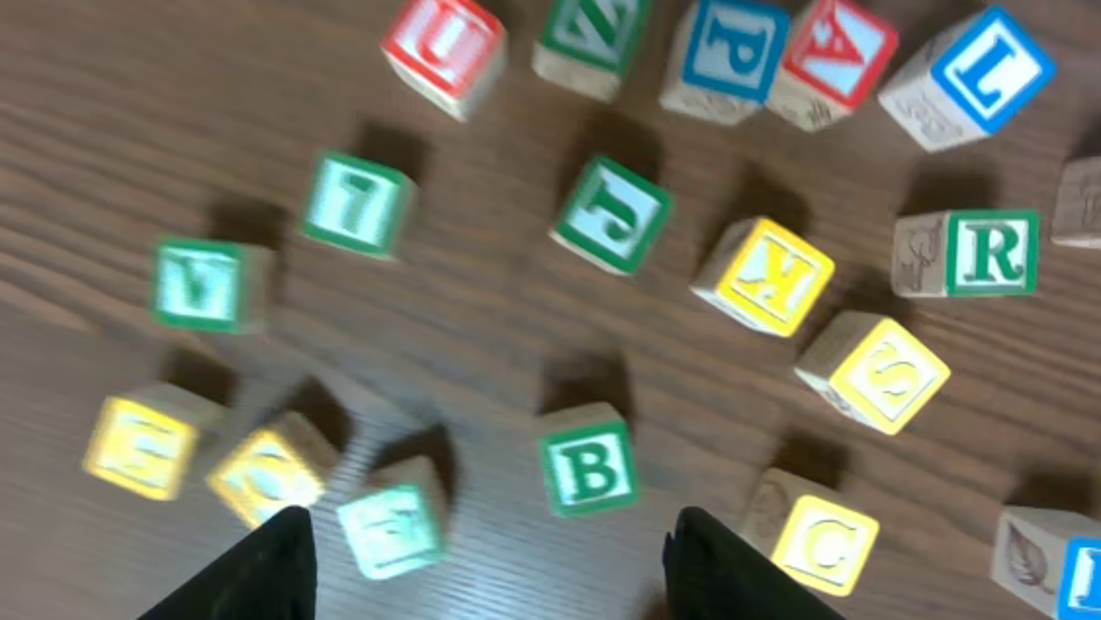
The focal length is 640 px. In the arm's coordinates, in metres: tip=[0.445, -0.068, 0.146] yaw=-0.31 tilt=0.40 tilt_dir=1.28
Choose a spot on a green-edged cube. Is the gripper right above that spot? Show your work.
Green-edged cube: at (618, 210)
Where the gripper would land: (486, 387)
Offset right in the picture: about 0.043 m
Offset up in the picture: about 0.064 m
Picture right, in the arm's axes = (cos(yaw), sin(yaw)) = (cos(-0.31), sin(-0.31)) = (0.952, -0.305)
Picture up, in the arm's axes = (-sin(yaw), cos(yaw)) = (0.305, 0.952)
Move = offset right * picture right + offset up * picture up = 0.043 * (0.952, -0.305) + 0.064 * (0.305, 0.952) = (0.060, 0.048) m
New position = tip + move = (0.445, -0.068) + (0.060, 0.048) = (0.505, -0.020) m
Length of the move = sqrt(0.060^2 + 0.048^2) = 0.077 m
Lined up (within 0.02 m)? 0.077 >= 0.02, so no
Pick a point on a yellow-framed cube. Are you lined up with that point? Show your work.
Yellow-framed cube: at (270, 476)
Where the gripper would land: (486, 387)
Offset right in the picture: about -0.075 m
Offset up in the picture: about -0.028 m
Picture right, in the arm's axes = (cos(yaw), sin(yaw)) = (cos(-0.31), sin(-0.31)) = (0.952, -0.305)
Picture up, in the arm's axes = (-sin(yaw), cos(yaw)) = (0.305, 0.952)
Move = offset right * picture right + offset up * picture up = -0.075 * (0.952, -0.305) + (-0.028) * (0.305, 0.952) = (-0.080, -0.004) m
New position = tip + move = (0.445, -0.068) + (-0.080, -0.004) = (0.365, -0.072) m
Length of the move = sqrt((-0.080)^2 + (-0.004)^2) = 0.080 m
Lined up (within 0.02 m)? 0.080 >= 0.02, so no
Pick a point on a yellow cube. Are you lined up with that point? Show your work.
Yellow cube: at (765, 274)
Where the gripper would land: (486, 387)
Offset right in the picture: about 0.093 m
Offset up in the picture: about 0.043 m
Picture right, in the arm's axes = (cos(yaw), sin(yaw)) = (cos(-0.31), sin(-0.31)) = (0.952, -0.305)
Picture up, in the arm's axes = (-sin(yaw), cos(yaw)) = (0.305, 0.952)
Move = offset right * picture right + offset up * picture up = 0.093 * (0.952, -0.305) + 0.043 * (0.305, 0.952) = (0.102, 0.013) m
New position = tip + move = (0.445, -0.068) + (0.102, 0.013) = (0.547, -0.055) m
Length of the move = sqrt(0.102^2 + 0.013^2) = 0.103 m
Lined up (within 0.02 m)? 0.103 >= 0.02, so no
